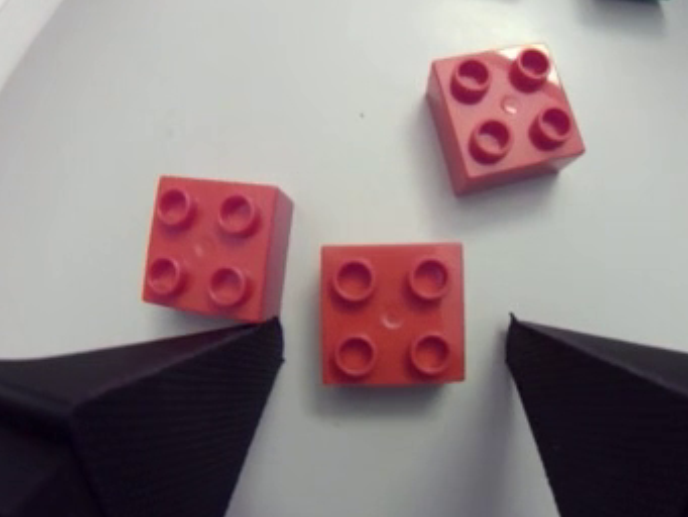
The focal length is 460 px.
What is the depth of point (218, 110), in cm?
12.4
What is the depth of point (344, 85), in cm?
12.6
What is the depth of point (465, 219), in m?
0.120
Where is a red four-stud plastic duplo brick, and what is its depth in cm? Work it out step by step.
Location: (392, 283)
Opposite edges: (321, 314), (463, 314)
Span in the image = 463 - 321 = 142 px
Actual span ~ 3.1 cm
Distance from the camera = focal length * actual span / span in the image = 460 * 3.1 / 142 = 10.0 cm
